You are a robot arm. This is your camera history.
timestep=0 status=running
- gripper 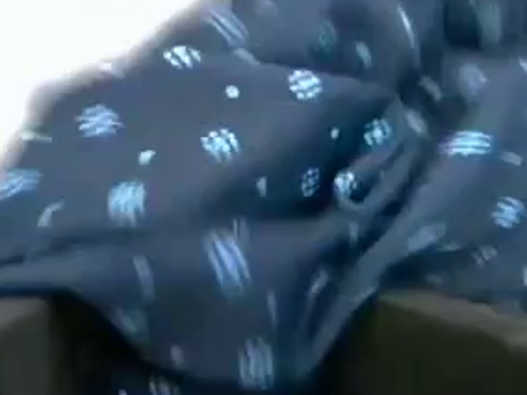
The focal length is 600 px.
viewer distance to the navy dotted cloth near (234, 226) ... 9.5 centimetres
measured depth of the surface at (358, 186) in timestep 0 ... 10.5 centimetres
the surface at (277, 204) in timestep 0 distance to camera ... 10.0 centimetres
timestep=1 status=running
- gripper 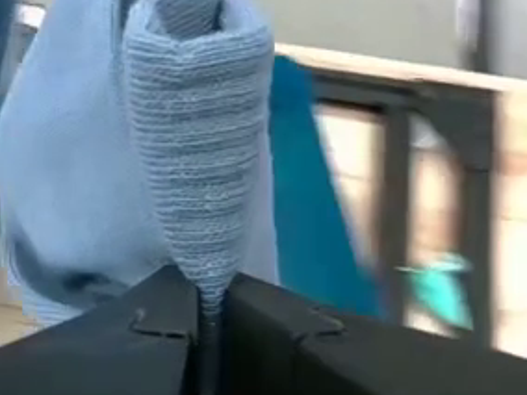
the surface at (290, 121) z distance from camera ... 39.6 centimetres
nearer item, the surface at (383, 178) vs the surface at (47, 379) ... the surface at (47, 379)
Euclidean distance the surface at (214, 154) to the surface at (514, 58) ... 157.4 centimetres
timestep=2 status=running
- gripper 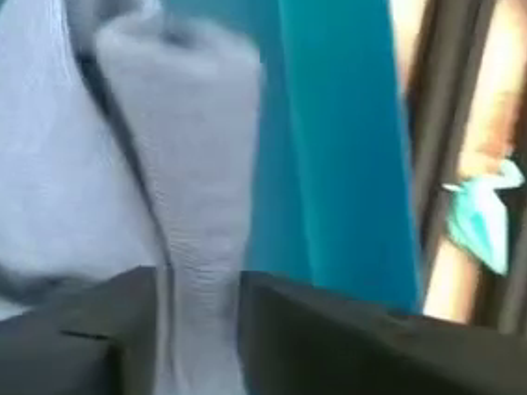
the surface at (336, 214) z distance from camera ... 25.0 centimetres
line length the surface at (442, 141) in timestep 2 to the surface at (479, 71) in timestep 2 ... 3.4 centimetres
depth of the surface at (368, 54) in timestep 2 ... 21.4 centimetres
